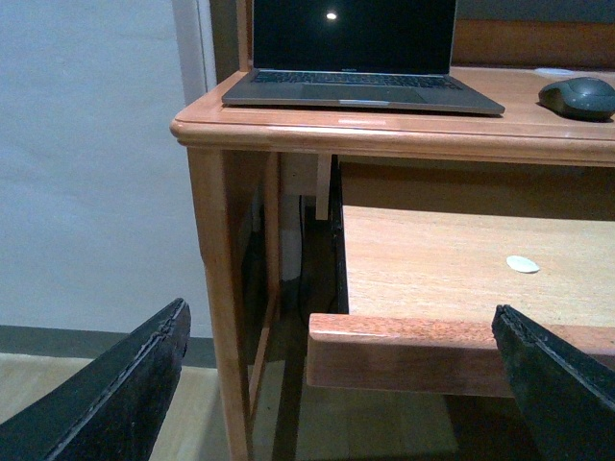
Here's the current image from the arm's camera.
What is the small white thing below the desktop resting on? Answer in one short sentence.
It is resting on the light wooden shelf under the desktop.
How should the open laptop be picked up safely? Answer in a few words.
By its base, with both hands
camera to the pull-out shelf at column 452, row 279 distance pls
Measure in centimeters. Answer in a sentence.
The z-distance from the camera to the pull-out shelf at column 452, row 279 is 29.2 cm.
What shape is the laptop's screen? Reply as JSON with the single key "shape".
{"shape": "rectangular"}
